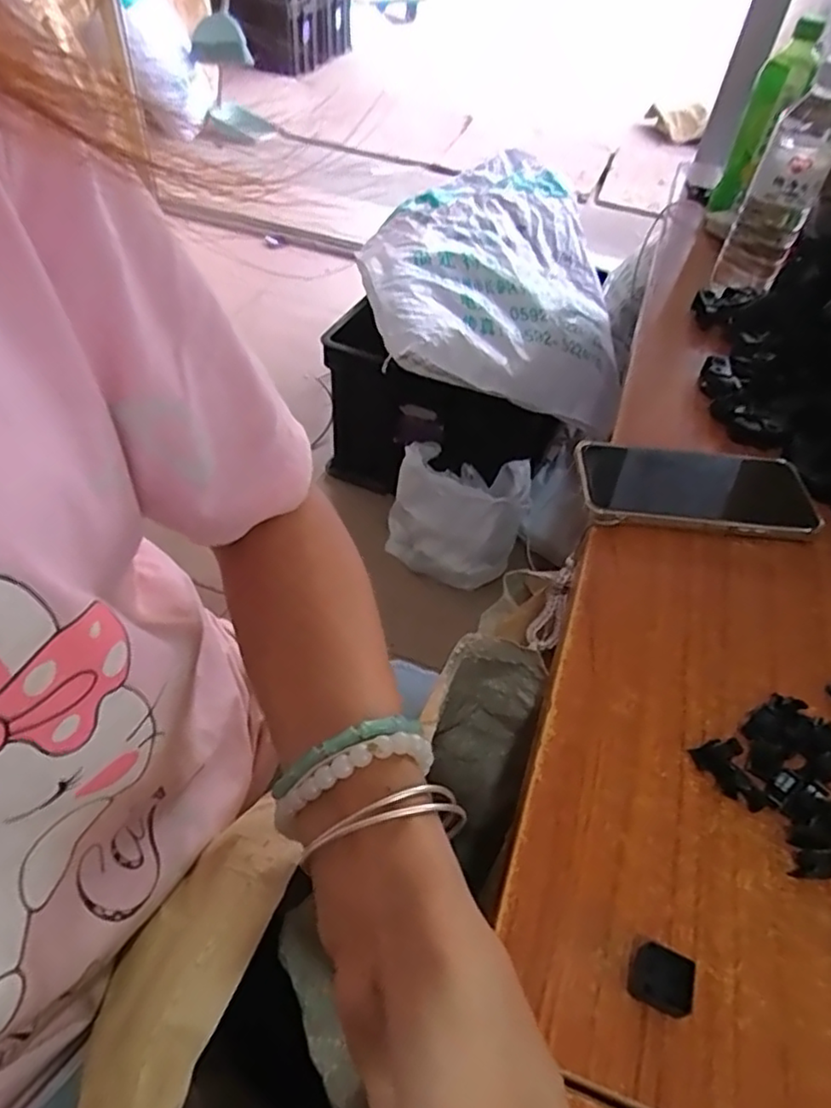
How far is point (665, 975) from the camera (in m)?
0.249
